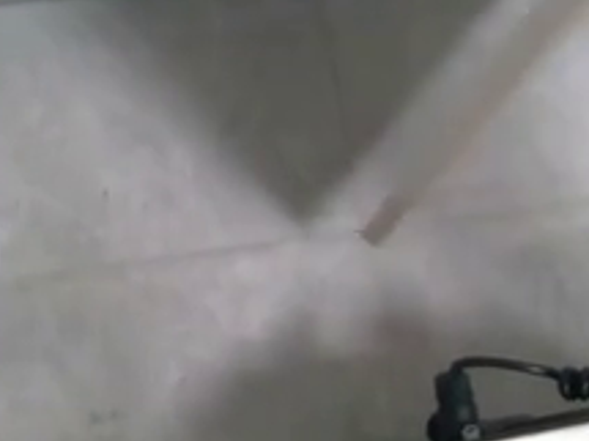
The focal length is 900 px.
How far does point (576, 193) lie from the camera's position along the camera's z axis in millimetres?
864

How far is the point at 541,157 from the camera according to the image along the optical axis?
2.855ft

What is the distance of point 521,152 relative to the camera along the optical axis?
87.0 cm

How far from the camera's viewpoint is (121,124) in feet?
2.736

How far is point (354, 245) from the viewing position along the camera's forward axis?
32.57 inches

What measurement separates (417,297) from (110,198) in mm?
293

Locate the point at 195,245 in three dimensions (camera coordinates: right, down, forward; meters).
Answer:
(-0.092, 0.023, 0.811)

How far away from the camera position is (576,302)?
0.834 metres

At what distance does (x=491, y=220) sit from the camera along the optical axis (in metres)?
0.847

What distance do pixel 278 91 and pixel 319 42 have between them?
67 millimetres

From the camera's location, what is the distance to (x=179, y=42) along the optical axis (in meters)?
0.863

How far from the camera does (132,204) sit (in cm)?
81.5

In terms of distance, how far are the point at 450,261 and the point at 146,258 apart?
0.913 feet

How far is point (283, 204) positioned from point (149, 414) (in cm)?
22.6

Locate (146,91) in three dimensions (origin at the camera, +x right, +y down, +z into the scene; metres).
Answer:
(-0.142, -0.121, 0.845)

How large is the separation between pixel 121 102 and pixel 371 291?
0.955ft

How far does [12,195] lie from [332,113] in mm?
307

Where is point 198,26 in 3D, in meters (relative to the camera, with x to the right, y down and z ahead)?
(-0.095, -0.187, 0.870)
